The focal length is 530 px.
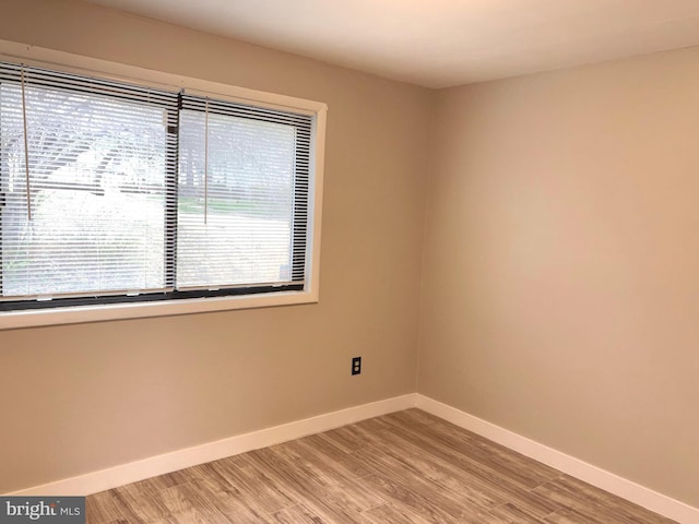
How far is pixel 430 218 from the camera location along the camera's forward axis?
12.1 ft

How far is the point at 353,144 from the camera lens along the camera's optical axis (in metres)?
3.26

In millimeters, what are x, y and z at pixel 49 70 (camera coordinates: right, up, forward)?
(-1283, 820, 2248)

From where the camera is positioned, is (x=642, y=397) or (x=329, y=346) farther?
(x=329, y=346)

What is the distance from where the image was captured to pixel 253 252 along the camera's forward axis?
2.98 metres

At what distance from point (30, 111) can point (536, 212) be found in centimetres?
262

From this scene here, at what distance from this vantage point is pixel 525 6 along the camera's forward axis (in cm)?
207

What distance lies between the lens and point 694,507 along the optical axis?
249 cm

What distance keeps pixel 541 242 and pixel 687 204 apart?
77 centimetres

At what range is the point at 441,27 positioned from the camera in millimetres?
2371

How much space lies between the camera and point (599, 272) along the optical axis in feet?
9.18

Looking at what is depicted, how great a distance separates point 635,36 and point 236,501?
111 inches

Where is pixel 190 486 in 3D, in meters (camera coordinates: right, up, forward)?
(-0.79, -1.12, 2.61)

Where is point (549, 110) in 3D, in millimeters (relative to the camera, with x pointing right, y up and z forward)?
(1138, 859, 2984)

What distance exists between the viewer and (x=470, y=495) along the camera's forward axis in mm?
2666

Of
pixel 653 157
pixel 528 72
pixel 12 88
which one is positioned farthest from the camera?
pixel 528 72

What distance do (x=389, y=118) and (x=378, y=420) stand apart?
2.02 metres

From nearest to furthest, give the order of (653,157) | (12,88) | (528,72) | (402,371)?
(12,88) < (653,157) < (528,72) < (402,371)

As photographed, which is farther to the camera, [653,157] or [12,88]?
[653,157]

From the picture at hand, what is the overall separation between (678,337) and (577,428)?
76 cm

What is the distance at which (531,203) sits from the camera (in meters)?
3.10

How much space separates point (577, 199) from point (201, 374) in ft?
7.38

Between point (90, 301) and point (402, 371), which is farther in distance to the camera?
point (402, 371)
